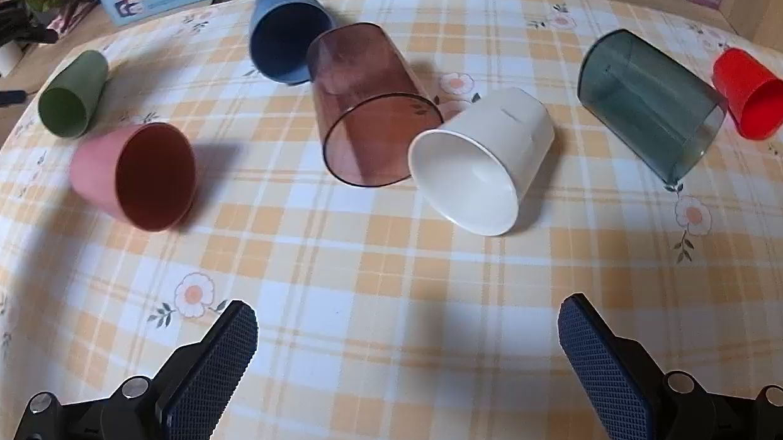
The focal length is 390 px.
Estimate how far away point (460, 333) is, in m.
0.189
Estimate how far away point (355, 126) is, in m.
0.199
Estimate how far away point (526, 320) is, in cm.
18.8
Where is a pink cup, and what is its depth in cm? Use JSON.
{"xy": [135, 172], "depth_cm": 21.2}
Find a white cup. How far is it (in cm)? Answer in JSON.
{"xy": [474, 167], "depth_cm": 22.4}
